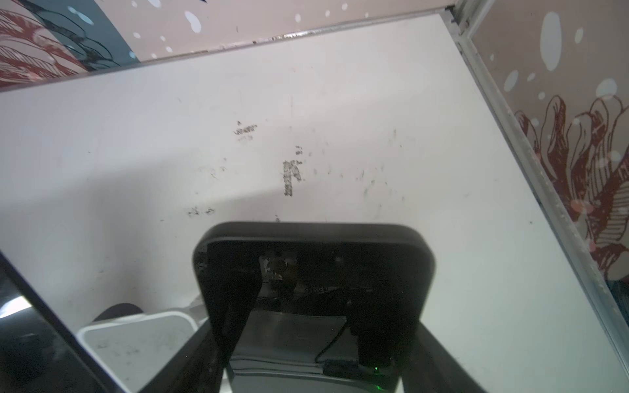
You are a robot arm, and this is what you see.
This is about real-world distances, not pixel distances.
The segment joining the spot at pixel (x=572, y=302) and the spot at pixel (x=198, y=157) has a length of 0.45m.
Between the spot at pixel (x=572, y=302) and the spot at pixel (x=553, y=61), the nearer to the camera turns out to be the spot at pixel (x=572, y=302).
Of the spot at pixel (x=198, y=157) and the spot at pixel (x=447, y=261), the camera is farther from the spot at pixel (x=198, y=157).
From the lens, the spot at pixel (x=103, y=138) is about 0.31m away.
